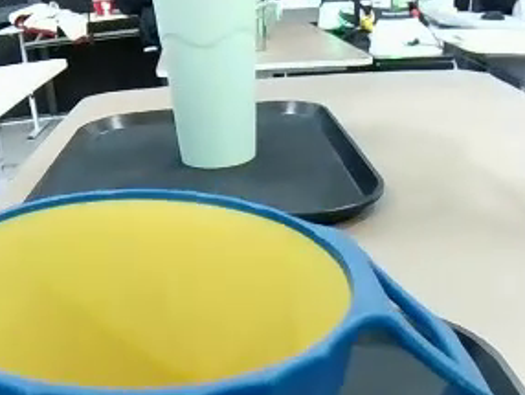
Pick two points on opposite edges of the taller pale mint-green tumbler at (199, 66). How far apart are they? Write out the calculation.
True size ≈ 7.2 cm
Opposite edges: (166, 68), (254, 63)
Apparent size = √((254 − 166)² + (68 − 63)²) = 88 px
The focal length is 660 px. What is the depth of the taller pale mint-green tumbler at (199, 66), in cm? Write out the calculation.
Distance from the camera = focal length × true size ÷ apparent size = 660 × 7.2 ÷ 88 = 54.0 cm
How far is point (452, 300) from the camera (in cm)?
32.0
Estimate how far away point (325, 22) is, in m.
2.442
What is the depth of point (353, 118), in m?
0.675
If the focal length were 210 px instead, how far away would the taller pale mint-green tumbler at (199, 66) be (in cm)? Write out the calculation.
Distance from the camera = focal length × true size ÷ apparent size = 210 × 7.2 ÷ 88 = 17.2 cm
